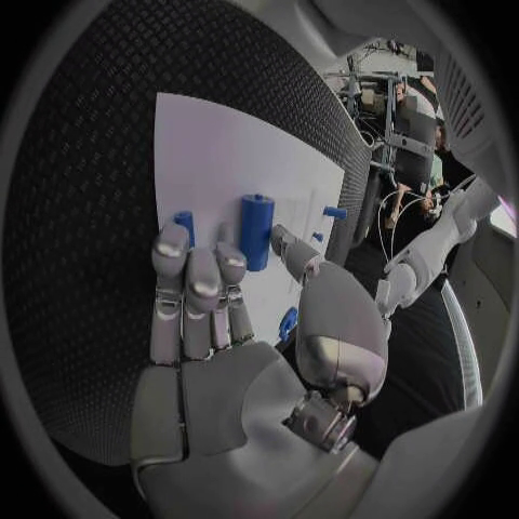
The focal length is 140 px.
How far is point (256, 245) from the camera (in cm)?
14.8
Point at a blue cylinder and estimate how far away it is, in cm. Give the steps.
Location: (256, 210)
Opposite edges: (241, 232), (269, 233)
Apparent span = √((269 - 241)² + (233 - 232)²) = 28 px
Real span ≈ 2.8 cm
Depth = focal length · real span / apparent span = 140 · 2.8 / 28 = 14.0 cm
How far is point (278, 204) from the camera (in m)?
0.180
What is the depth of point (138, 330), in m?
0.115
